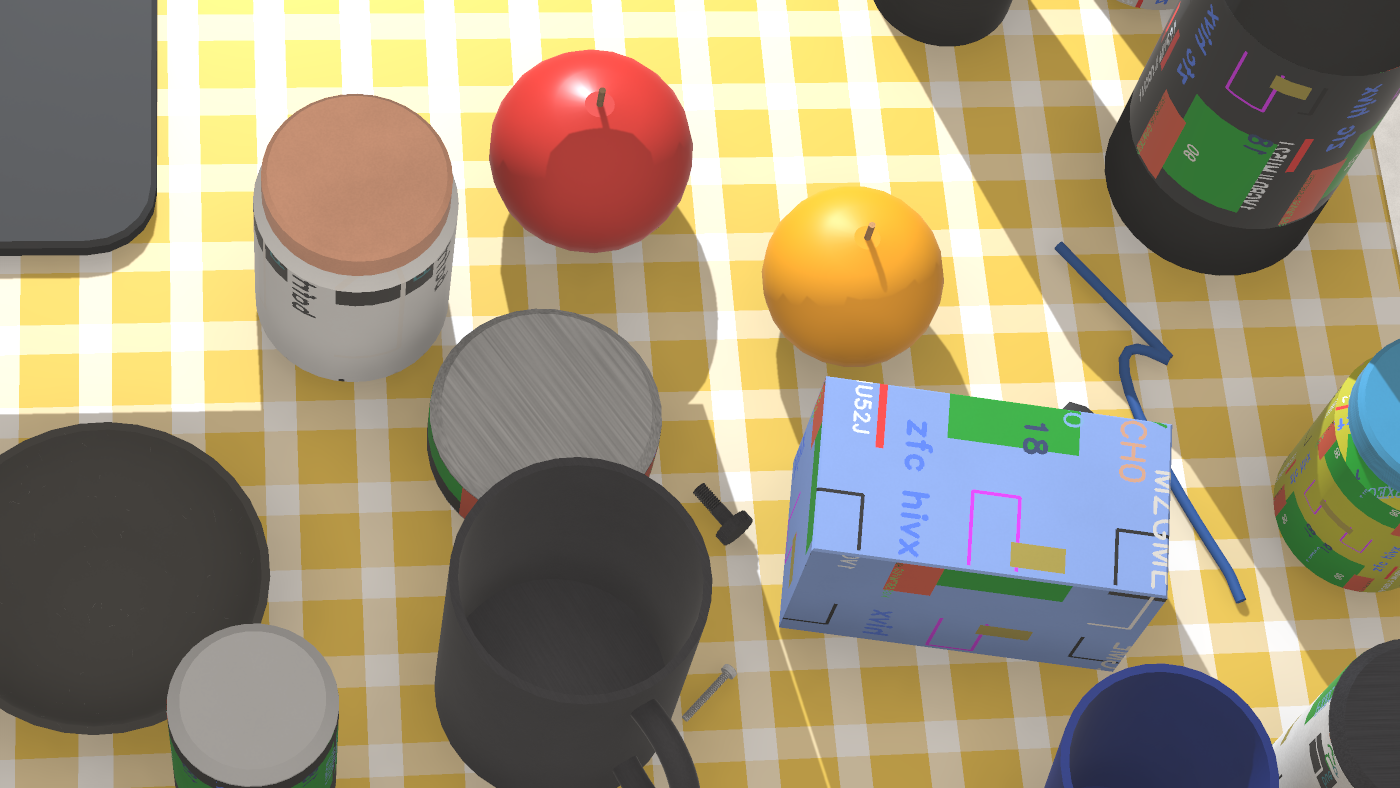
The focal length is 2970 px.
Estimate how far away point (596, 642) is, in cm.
107.9
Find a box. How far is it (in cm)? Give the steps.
Location: (977, 525)
Opposite edges: (790, 500), (1168, 550)
Apparent size = sqrt((1168 - 790)^2 + (550 - 500)^2) = 381 px
Actual size ≈ 13.9 cm
Depth = focal length * actual size / apparent size = 2970 * 13.9 / 381 = 108.4 cm
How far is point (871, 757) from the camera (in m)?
1.08
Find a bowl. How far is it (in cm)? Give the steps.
Location: (116, 572)
Opposite edges: (135, 424), (135, 729)
Apparent size = 729 - 424 = 305 px
Actual size ≈ 11.2 cm
Depth = focal length * actual size / apparent size = 2970 * 11.2 / 305 = 109.1 cm
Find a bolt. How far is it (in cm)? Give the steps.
Location: (723, 516)
Opposite edges: (695, 489), (741, 534)
Apparent size = sqrt((741 - 695)^2 + (534 - 489)^2) = 64 px
Actual size ≈ 2.5 cm
Depth = focal length * actual size / apparent size = 2970 * 2.5 / 64 = 116.0 cm
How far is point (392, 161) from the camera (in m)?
1.04
